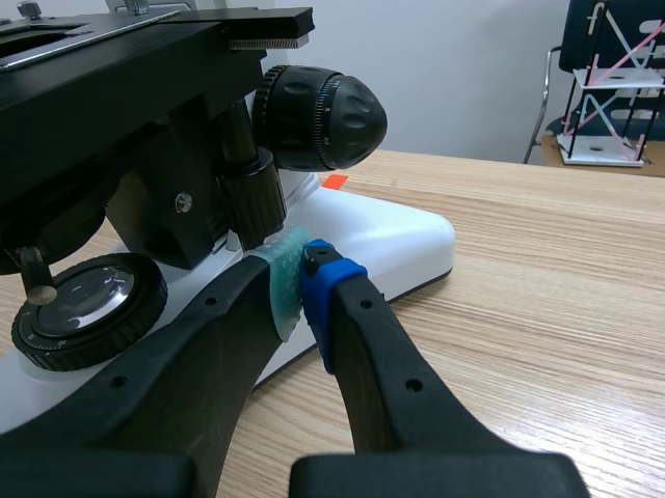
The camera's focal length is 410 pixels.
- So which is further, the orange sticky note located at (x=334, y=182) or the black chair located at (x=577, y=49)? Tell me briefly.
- The black chair, it's more distant.
